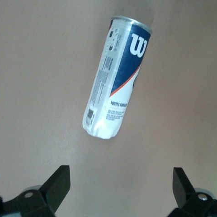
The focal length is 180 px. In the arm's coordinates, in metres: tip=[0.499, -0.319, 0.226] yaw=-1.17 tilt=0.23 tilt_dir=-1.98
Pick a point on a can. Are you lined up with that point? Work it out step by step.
Can: at (115, 78)
Spot straight below the gripper: (112, 122)
Error right in the picture ≈ 0.010 m
Error up in the picture ≈ 0.079 m
Picture right, in the arm's axes = (cos(yaw), sin(yaw)) = (cos(-1.17), sin(-1.17)) = (0.390, -0.921)
Picture up, in the arm's axes = (-sin(yaw), cos(yaw)) = (0.921, 0.390)
Move = error right × picture right + error up × picture up = 0.010 × (0.390, -0.921) + 0.079 × (0.921, 0.390) = (0.077, 0.022) m
New position = tip + move = (0.499, -0.319) + (0.077, 0.022) = (0.576, -0.297) m
Distance to move = √(0.077² + 0.022²) = 0.080 m
Lined up (within 0.02 m)? 0.080 ≥ 0.02, so no
